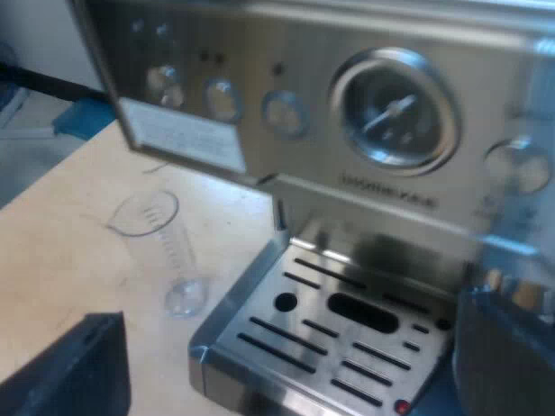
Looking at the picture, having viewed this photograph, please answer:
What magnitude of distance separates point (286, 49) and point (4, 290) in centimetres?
47.4

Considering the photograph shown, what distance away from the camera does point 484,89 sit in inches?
6.17

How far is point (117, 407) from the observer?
99 mm

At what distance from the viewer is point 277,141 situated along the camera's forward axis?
0.723ft

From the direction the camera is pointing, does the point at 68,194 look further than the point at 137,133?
Yes

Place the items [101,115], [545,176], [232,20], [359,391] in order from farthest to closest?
[101,115] → [359,391] → [232,20] → [545,176]

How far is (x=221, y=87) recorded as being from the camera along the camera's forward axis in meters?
0.219

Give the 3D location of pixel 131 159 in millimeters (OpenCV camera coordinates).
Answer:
(-177, -59, 676)

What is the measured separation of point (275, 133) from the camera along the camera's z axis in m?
0.218

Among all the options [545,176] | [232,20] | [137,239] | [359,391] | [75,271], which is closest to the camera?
[545,176]

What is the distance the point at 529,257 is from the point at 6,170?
207.1 cm

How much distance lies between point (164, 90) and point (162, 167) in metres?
0.426

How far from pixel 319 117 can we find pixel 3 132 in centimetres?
218.5

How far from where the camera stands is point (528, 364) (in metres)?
0.083

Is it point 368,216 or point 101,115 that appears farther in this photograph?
point 101,115

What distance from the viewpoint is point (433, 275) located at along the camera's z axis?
39.6 cm

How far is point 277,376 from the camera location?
374 millimetres

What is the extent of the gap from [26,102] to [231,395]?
7.300 feet

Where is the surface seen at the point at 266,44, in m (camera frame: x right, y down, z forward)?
(-0.004, -0.056, 0.191)

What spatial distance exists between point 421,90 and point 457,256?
6.9 cm

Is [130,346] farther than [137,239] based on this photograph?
Yes

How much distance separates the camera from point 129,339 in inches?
19.05

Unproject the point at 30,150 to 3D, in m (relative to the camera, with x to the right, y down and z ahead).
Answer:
(-0.903, -0.209, 2.040)
